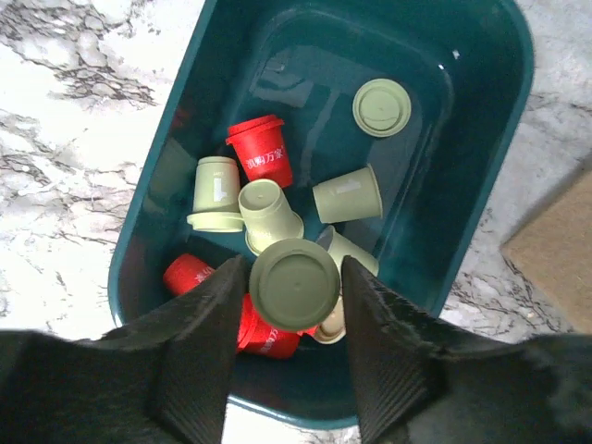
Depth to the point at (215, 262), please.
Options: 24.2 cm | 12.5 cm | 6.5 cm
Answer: 24.2 cm
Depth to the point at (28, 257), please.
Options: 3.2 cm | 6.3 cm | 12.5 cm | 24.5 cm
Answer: 24.5 cm
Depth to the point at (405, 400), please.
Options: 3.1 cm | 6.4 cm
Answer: 6.4 cm
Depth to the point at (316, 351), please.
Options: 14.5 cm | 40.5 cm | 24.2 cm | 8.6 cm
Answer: 24.2 cm
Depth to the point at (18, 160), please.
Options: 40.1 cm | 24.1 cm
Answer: 24.1 cm
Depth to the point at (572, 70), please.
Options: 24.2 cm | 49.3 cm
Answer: 24.2 cm
